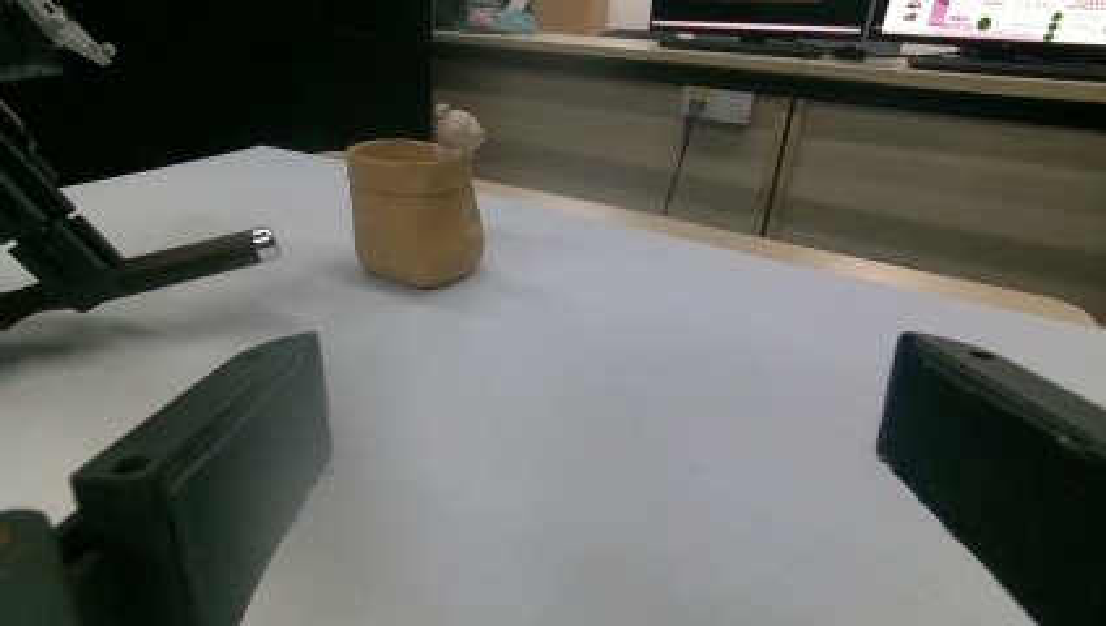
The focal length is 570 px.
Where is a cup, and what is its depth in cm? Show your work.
Pixel: (413, 194)
Endpoints: (352, 218), (477, 206)
Apparent span = sqrt((477 - 352)^2 + (218 - 206)^2) = 126 px
Physical span: about 7.7 cm
Distance from the camera = focal length * physical span / apparent span = 570 * 7.7 / 126 = 34.8 cm
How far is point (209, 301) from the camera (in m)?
0.330
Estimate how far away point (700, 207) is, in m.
1.519
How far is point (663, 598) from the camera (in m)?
0.176
